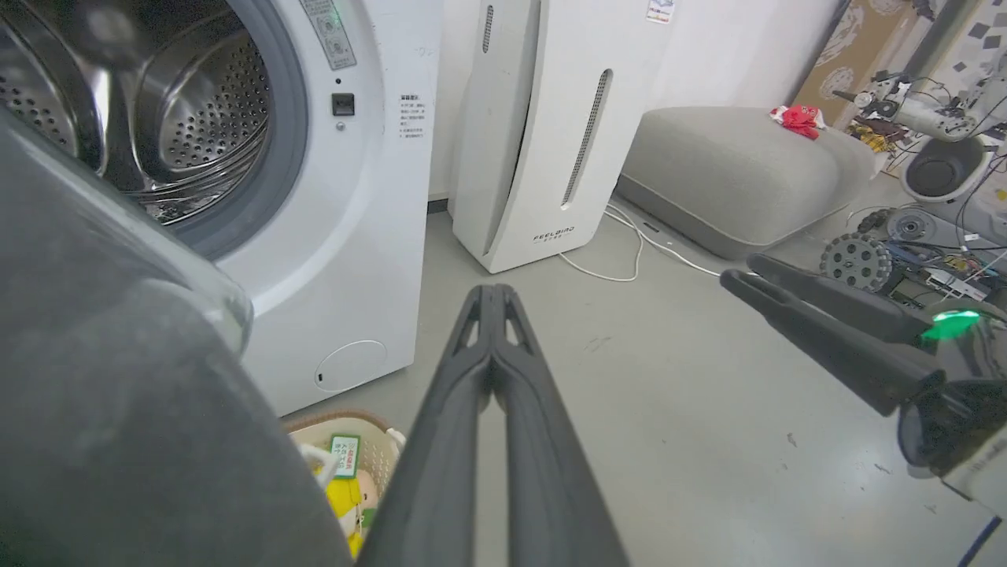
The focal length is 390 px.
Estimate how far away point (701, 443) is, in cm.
71.1
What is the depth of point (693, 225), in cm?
128.3
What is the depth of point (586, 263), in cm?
111.0
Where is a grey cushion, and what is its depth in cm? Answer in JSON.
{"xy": [728, 176], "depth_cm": 114.5}
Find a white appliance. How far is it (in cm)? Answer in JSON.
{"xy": [568, 53], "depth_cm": 67.2}
